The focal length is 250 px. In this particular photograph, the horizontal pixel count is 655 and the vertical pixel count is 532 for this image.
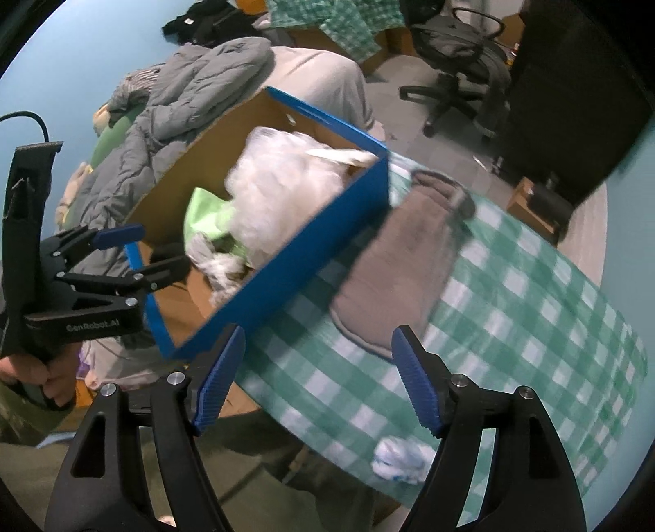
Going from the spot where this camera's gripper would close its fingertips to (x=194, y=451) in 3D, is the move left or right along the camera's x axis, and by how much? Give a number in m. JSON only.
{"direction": "left", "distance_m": 0.033}

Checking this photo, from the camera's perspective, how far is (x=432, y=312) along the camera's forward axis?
26.1 cm

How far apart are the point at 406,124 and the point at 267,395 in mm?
1392

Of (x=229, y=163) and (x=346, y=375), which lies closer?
(x=346, y=375)

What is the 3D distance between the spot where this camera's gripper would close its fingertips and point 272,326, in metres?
0.191

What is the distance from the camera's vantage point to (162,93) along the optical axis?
78.7cm

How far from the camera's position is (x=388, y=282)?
25.3cm

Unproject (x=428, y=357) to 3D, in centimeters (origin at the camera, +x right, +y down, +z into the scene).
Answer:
(4.3, 3.6, 8.7)

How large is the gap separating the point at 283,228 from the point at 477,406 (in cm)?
19.2

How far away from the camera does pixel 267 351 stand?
0.299m

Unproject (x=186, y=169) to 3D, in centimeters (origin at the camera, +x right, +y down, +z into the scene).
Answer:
(-18.8, -13.9, 31.4)

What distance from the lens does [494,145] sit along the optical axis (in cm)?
97.3

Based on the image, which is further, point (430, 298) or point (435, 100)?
point (435, 100)

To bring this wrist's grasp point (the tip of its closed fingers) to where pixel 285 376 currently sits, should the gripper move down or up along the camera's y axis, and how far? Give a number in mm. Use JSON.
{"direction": "down", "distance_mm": 98}

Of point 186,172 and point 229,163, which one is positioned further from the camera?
point 229,163

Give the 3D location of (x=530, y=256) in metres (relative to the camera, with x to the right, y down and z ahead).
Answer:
(0.275, -0.011, 0.238)

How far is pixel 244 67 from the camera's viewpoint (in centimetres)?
74.5

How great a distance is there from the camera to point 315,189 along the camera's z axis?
222 mm

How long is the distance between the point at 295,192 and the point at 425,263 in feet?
0.485

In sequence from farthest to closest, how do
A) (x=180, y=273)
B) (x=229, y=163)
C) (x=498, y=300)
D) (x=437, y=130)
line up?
(x=437, y=130)
(x=229, y=163)
(x=498, y=300)
(x=180, y=273)

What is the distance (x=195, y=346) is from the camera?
0.739 ft

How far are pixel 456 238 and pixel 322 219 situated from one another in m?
0.152

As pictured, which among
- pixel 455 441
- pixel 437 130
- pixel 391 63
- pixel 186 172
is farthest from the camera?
pixel 391 63

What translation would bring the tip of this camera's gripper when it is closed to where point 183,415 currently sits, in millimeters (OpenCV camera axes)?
(-42, 9, -70)

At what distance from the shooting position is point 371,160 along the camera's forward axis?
0.733 feet

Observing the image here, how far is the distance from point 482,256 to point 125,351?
42.91 inches

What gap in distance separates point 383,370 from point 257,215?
0.211 metres
